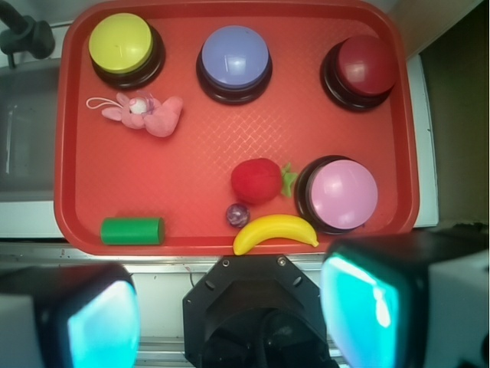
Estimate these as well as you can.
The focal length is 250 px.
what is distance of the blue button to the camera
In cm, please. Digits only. 26.1
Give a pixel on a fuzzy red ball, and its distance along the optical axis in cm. [256, 180], 25.2 cm
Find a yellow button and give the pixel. [122, 45]
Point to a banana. [275, 230]
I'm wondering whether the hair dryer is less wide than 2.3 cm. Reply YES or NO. not in the image
